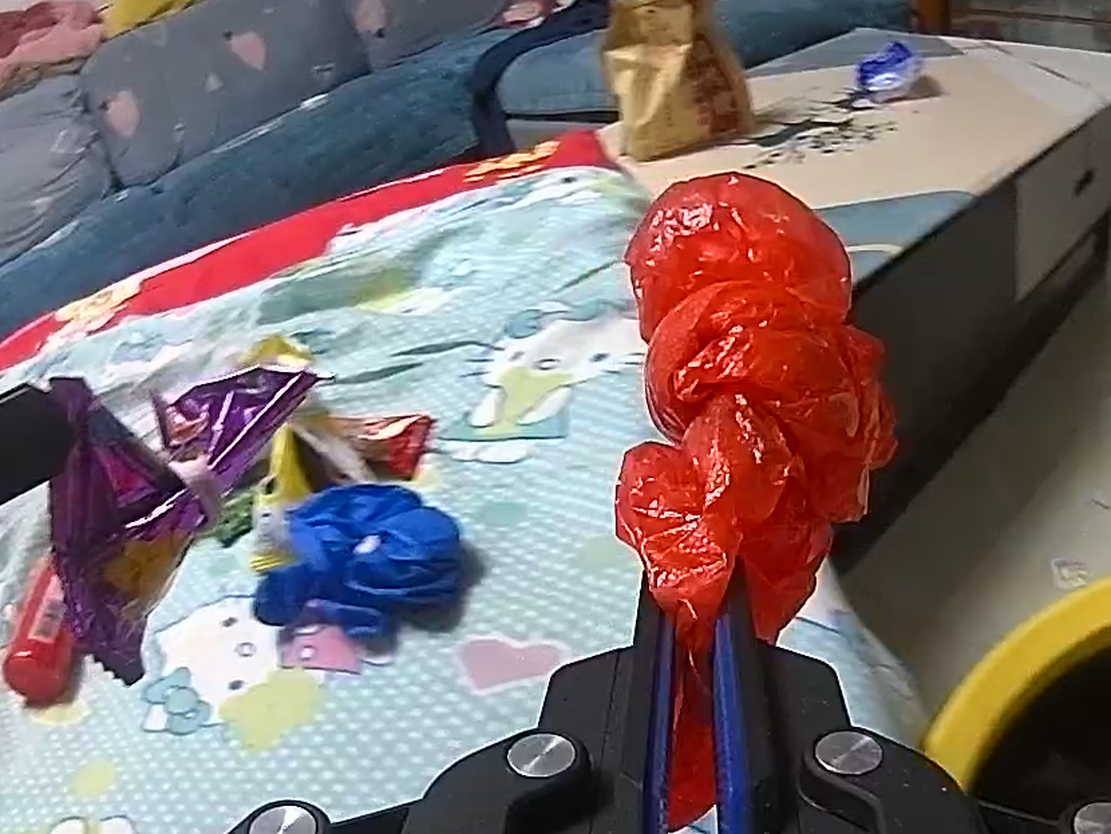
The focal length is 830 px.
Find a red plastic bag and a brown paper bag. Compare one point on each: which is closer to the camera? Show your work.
Red plastic bag: at (771, 410), depth ~ 13.2 cm
Brown paper bag: at (675, 76), depth ~ 105.8 cm
Depths: 13.2 < 105.8
Closer to the camera: red plastic bag
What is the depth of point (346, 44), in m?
2.53
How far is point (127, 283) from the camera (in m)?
0.79
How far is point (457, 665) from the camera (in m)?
0.26
